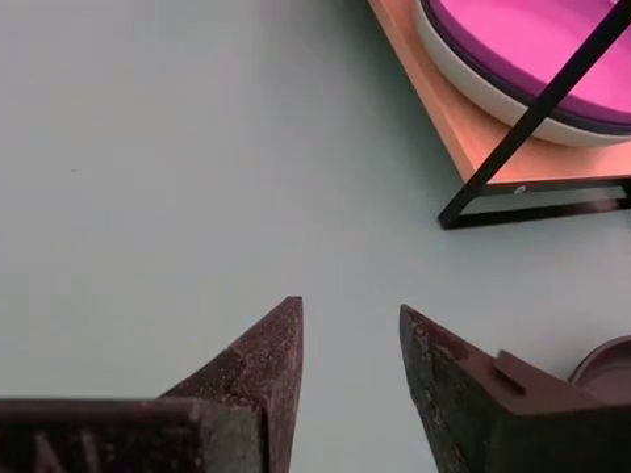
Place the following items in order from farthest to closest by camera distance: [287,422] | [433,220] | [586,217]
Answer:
1. [586,217]
2. [433,220]
3. [287,422]

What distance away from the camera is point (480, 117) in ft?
0.928

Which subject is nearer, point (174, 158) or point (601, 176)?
point (174, 158)

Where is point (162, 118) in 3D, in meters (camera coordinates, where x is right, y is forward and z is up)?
(-0.098, 0.270, 0.075)

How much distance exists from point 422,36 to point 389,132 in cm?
6.9

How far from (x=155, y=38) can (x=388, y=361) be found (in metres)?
0.273

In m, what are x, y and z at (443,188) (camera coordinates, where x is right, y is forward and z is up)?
(0.092, 0.310, 0.035)

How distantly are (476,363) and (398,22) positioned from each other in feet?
1.055

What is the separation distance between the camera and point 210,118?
11.08 inches

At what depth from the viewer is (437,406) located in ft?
0.266

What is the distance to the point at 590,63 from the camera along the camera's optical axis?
197 millimetres

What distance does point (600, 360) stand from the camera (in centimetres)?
24.0

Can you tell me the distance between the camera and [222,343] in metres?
0.209

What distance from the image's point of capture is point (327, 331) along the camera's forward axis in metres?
0.228

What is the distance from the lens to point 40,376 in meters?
0.179

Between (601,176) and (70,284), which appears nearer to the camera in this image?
(70,284)

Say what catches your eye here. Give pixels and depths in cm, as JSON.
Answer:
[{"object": "pale plate", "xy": [500, 97], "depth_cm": 25.7}]

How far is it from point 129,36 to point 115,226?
160 millimetres
